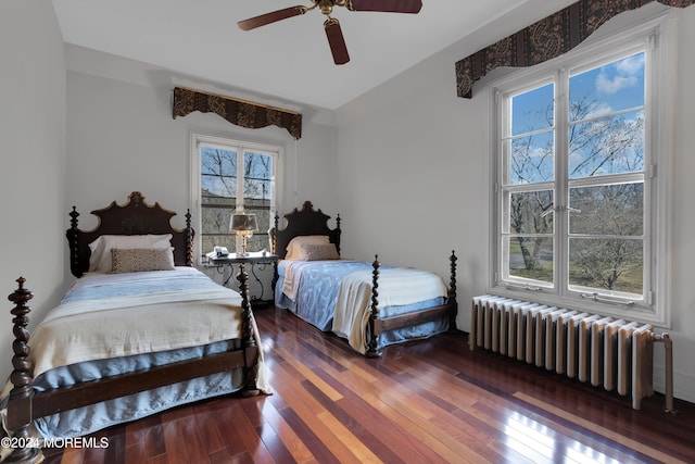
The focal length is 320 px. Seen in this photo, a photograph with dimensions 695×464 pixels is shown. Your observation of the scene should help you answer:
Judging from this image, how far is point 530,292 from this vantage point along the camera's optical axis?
9.52ft

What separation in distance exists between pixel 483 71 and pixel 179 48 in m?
3.18

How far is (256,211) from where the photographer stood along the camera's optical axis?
4848mm

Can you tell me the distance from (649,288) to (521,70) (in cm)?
208

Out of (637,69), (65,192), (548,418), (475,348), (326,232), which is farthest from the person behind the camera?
(326,232)

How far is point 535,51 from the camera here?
2.66 metres

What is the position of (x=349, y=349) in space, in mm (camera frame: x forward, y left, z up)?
(3002, -15, -1093)

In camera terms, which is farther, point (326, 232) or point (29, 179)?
point (326, 232)

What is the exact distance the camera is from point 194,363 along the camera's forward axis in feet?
6.52

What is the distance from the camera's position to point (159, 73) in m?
3.98

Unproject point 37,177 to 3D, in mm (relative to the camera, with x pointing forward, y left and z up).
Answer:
(2367, 2278, 399)

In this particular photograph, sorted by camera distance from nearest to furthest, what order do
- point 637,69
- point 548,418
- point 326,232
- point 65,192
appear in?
1. point 548,418
2. point 637,69
3. point 65,192
4. point 326,232

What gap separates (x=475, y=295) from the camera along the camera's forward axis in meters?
3.36

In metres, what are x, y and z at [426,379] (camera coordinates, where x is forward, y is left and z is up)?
(2.40, -0.59, -1.10)

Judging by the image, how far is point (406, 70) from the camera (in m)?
4.02

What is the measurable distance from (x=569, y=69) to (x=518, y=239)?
1500 millimetres

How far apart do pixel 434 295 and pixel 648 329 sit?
163cm

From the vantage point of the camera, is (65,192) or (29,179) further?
(65,192)

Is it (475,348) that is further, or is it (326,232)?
(326,232)

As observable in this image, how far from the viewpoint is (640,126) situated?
2.32 meters

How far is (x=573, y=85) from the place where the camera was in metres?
2.68

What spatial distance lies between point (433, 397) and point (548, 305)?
53.4 inches

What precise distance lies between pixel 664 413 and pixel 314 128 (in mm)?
5022
